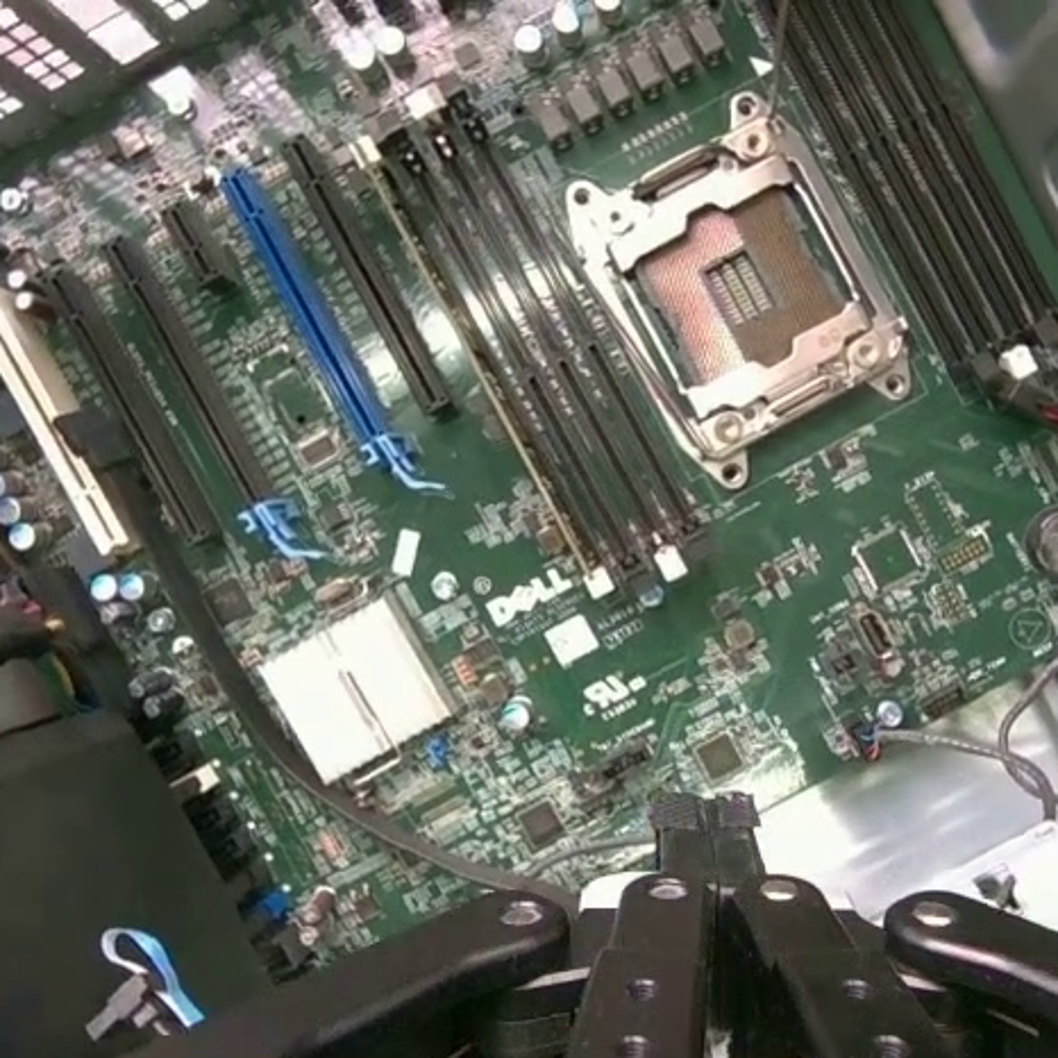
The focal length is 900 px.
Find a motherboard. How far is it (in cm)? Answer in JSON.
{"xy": [527, 341], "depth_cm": 26.9}
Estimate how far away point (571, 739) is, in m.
0.275
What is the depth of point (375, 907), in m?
0.277
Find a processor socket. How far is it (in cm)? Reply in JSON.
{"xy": [729, 266], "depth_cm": 26.8}
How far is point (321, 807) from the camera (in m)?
0.277
